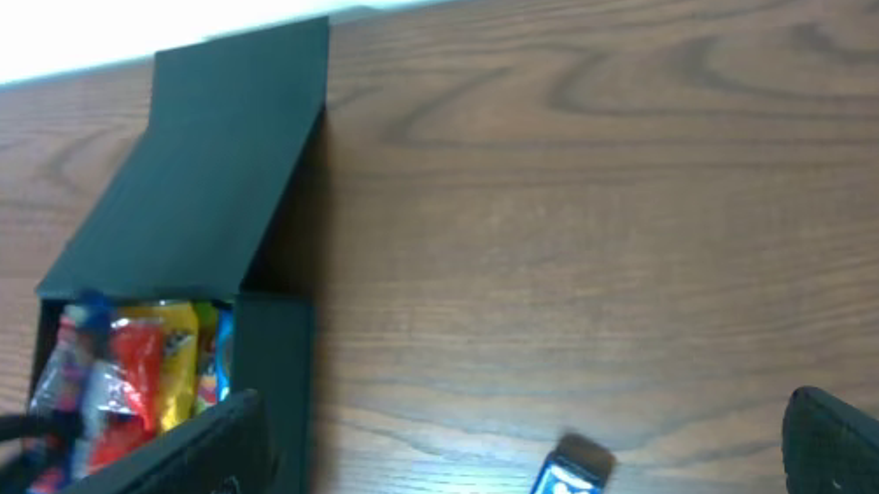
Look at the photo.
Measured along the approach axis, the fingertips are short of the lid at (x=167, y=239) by 12.4 in.
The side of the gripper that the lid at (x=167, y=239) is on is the left.
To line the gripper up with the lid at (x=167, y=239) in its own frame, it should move 10.7 in to the left and 4.6 in down.
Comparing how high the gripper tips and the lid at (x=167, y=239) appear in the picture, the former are lower.
